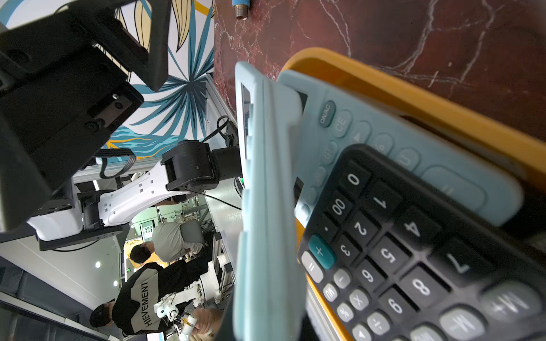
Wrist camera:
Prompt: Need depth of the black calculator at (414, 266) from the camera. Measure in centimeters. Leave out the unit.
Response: 9.1

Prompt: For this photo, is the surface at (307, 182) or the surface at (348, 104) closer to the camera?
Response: surface at (348, 104)

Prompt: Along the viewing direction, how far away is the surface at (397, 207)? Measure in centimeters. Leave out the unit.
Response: 9.2

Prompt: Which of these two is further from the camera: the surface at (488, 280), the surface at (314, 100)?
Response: surface at (314, 100)

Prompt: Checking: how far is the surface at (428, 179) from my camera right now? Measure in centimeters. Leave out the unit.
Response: 9.2

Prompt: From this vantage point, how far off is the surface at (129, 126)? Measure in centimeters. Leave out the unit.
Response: 57.6

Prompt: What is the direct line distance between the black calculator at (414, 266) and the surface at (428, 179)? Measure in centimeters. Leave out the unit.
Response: 3.9

